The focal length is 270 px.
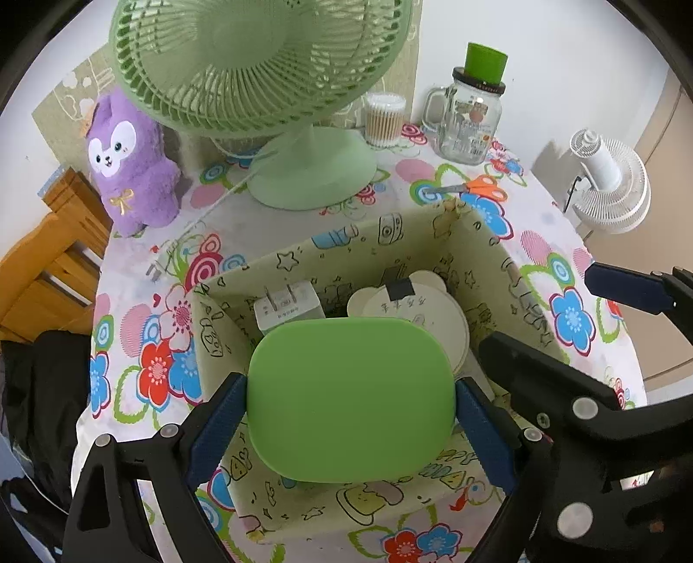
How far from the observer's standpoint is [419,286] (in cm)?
17.1

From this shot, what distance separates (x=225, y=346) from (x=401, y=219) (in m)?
0.135

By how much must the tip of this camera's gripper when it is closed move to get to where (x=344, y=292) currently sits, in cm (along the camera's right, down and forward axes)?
(-0.3, -4.2, 6.7)

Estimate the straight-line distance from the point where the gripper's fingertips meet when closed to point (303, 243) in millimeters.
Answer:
76

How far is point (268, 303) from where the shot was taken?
0.158 meters

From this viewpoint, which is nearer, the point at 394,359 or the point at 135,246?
the point at 394,359

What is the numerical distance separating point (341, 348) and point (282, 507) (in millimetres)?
106

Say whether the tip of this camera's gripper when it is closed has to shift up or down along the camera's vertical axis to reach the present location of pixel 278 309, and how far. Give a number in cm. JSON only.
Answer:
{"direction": "up", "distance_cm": 3.0}

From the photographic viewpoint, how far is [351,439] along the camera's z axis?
9.7 cm

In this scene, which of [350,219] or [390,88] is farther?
[390,88]

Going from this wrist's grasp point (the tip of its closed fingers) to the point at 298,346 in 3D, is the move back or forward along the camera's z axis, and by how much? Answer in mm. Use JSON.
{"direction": "back", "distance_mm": 20}

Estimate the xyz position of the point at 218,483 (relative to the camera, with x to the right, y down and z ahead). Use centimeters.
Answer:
(-11.4, 15.8, 17.2)

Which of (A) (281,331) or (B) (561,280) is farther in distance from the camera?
(B) (561,280)

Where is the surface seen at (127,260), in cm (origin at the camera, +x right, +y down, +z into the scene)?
(-31.2, -5.8, 27.4)

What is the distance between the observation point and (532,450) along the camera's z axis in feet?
0.172

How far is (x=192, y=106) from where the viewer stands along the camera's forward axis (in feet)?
0.415

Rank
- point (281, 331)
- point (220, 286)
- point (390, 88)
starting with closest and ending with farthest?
1. point (281, 331)
2. point (220, 286)
3. point (390, 88)

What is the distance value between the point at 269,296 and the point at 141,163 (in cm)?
26.8

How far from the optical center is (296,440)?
9.6 cm

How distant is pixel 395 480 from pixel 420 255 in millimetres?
155

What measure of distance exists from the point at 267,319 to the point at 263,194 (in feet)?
0.694

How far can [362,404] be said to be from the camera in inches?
3.99

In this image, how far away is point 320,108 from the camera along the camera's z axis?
176mm

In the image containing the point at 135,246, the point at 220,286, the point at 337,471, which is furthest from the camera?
the point at 135,246

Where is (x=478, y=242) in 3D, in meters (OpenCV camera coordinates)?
(0.088, -0.041, 0.163)

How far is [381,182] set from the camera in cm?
30.8

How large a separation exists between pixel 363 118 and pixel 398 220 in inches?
11.37
